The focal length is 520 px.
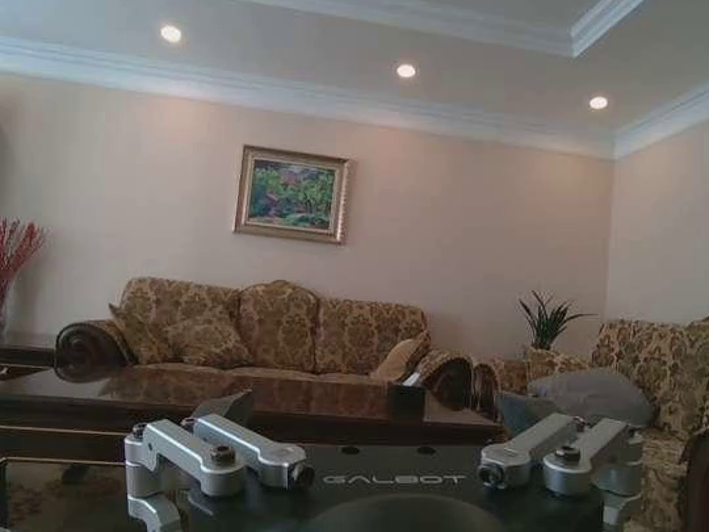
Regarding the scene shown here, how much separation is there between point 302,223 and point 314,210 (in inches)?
5.13

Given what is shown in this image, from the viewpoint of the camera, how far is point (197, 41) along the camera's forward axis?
3.349 m

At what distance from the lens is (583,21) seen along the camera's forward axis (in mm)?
2949

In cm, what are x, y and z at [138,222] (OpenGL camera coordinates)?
(-151.0, 30.3, -358.7)

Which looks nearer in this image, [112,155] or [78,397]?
[78,397]

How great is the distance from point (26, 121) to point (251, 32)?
171.4 cm

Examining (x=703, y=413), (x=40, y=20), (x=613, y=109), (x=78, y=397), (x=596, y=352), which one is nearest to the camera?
(x=78, y=397)

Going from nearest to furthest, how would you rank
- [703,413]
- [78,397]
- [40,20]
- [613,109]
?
[78,397]
[703,413]
[40,20]
[613,109]

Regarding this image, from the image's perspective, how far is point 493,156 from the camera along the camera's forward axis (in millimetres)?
4044

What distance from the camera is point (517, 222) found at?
4028 millimetres

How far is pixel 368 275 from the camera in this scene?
3.812 meters

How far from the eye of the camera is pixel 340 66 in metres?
3.520

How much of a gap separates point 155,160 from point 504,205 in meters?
2.618

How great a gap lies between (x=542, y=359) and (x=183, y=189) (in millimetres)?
2619

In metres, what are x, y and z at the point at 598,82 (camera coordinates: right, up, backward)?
(1.605, 1.212, -3.415)

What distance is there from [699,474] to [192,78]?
368.7cm

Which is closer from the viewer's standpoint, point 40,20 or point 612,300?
point 40,20

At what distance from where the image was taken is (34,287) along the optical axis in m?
3.440

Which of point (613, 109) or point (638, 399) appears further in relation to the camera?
point (613, 109)

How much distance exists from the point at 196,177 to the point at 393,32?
1.668 meters

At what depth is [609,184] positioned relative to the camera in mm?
4185

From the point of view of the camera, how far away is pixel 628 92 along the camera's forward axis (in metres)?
3.503

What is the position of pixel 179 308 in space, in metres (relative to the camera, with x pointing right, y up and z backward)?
(-1.120, -0.269, -3.269)
